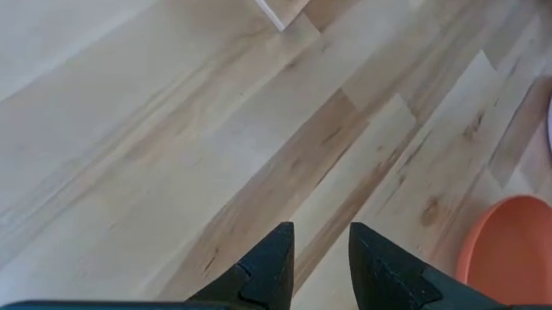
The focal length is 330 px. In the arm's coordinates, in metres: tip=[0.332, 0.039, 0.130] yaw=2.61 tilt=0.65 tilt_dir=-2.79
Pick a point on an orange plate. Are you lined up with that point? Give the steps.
Orange plate: pixel (519, 263)
Spot straight below the gripper: (224, 232)
Offset right in the picture ≈ 0.339 m
Offset up in the picture ≈ -0.038 m
Picture right, in the arm's axes = (cos(yaw), sin(yaw)) = (cos(2.61), sin(2.61)) = (-0.862, 0.507)
Picture up, in the arm's axes = (-sin(yaw), cos(yaw)) = (-0.507, -0.862)
Move = offset right * picture right + offset up * picture up = 0.339 * (-0.862, 0.507) + (-0.038) * (-0.507, -0.862) = (-0.273, 0.205) m
Goal = tip + move = (0.332, 0.039) + (-0.273, 0.205) = (0.059, 0.244) m
Distance to move = sqrt((-0.273)^2 + 0.205^2) = 0.341 m
Lined up (within 0.02 m)? 0.341 >= 0.02, so no
